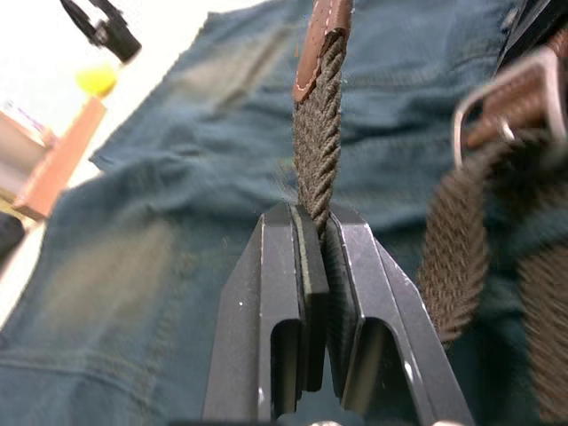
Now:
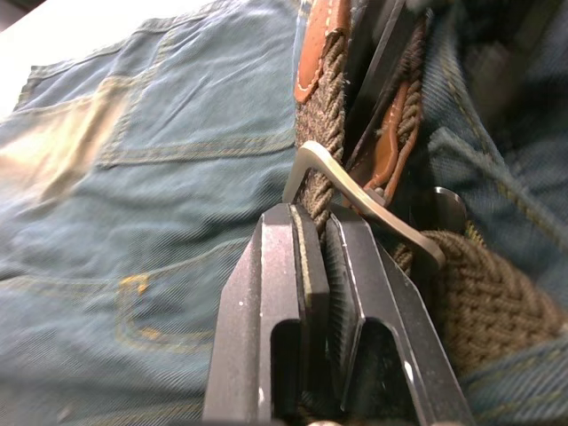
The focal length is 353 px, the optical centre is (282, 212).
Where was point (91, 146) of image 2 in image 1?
[257, 74]
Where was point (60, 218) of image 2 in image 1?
[230, 123]
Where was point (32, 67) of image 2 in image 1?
[209, 14]
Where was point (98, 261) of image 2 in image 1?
[260, 149]
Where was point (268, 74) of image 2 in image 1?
[421, 27]
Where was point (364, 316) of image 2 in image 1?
on the gripper
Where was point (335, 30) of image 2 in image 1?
moved
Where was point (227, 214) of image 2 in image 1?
[371, 124]
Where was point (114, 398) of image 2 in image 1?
hidden
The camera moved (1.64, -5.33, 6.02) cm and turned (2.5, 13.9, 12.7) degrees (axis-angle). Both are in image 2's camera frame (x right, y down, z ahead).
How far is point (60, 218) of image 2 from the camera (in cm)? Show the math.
In image 1: (230, 123)
Lens distortion: small
Corrected for the turn = (230, 123) rotated by (-2.5, -13.9, -12.7) degrees = (121, 157)
Disparity in x = 121 - 60 = 61 px
Pixels from centre = 121 - 282 = -161 px
Depth = (focal length * move right - pixels from centre * move ahead) / disparity = (353 * 1.64 - (-161) * 6.02) / 61 = (578.92 - (-969.22)) / 61 = 1548.14 / 61 = 25.4 cm
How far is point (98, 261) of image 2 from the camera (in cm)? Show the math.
In image 1: (260, 149)
Lens distortion: small
Corrected for the turn = (260, 149) rotated by (-2.5, -13.9, -12.7) degrees = (160, 178)
Disparity in y = 178 - 261 = -83 px
Pixels from centre = 178 - 212 = -34 px
Depth = (focal length * move down - pixels from centre * move ahead) / disparity = (353 * (-5.33) - (-34) * 6.02) / (-83) = (-1881.49 - (-204.68)) / (-83) = -1676.81 / (-83) = 20.2 cm
